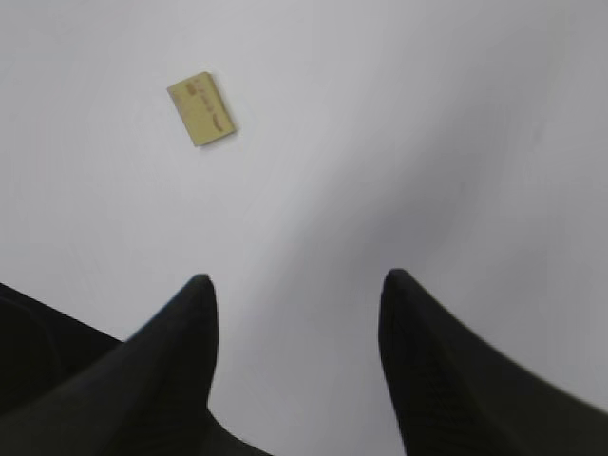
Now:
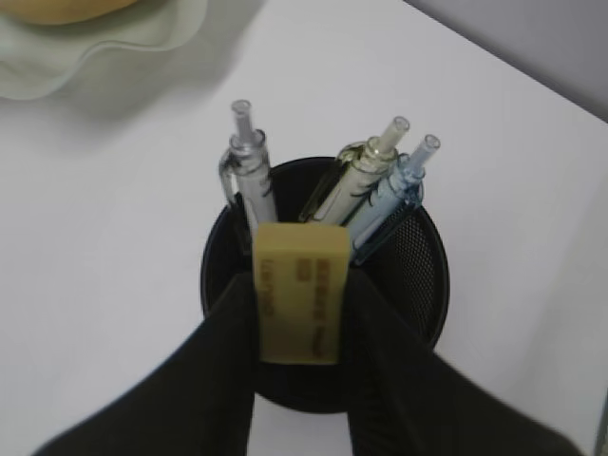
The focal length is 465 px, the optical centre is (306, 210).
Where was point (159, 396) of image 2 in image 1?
on the gripper
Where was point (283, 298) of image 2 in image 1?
moved
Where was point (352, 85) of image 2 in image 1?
out of view
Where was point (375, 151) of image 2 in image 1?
out of view
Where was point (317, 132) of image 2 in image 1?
out of view
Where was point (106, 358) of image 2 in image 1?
out of view
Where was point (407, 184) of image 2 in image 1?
out of view
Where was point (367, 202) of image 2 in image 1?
out of view
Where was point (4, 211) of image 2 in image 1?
out of view
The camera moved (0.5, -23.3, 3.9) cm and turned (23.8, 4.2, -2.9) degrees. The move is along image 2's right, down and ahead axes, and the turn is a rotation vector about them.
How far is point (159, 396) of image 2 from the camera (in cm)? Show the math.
In image 1: it moves with the camera, so can't triangulate
Estimated depth ≈ 6.9 cm
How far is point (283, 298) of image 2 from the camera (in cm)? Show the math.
In image 1: it moved, so can't triangulate
Estimated depth ≈ 10.8 cm
